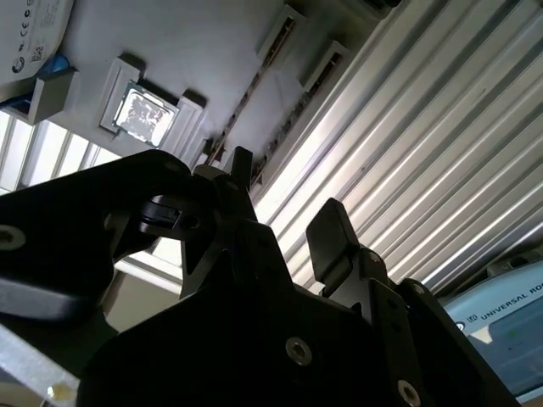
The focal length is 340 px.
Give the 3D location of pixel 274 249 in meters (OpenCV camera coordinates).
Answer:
(0.001, 0.013, 0.090)

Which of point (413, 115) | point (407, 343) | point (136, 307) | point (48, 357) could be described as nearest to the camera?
point (48, 357)

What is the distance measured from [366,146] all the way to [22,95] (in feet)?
0.79

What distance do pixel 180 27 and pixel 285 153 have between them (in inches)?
4.53

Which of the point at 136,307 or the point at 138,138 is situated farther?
the point at 136,307

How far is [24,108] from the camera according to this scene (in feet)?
0.69

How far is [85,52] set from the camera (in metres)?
0.22

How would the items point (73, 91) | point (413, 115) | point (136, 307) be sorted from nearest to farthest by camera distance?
point (73, 91) < point (413, 115) < point (136, 307)

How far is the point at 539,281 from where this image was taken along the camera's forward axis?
299 mm

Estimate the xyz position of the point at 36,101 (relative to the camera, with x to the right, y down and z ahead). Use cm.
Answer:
(-14.5, -6.3, 20.5)

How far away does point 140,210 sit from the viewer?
0.10 metres

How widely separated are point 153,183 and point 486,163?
284mm

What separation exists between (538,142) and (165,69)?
297mm

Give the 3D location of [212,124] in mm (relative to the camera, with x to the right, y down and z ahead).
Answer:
(-44, -59, 252)

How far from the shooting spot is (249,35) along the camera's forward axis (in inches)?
8.71

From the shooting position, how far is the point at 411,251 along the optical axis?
1.080ft

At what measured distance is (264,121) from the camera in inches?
9.92

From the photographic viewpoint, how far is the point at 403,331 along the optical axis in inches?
3.23

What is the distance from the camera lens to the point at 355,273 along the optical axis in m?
0.11

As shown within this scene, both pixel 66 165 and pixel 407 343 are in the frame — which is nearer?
pixel 407 343

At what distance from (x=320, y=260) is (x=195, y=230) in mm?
57

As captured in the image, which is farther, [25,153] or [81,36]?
[25,153]

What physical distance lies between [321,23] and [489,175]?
0.634 feet
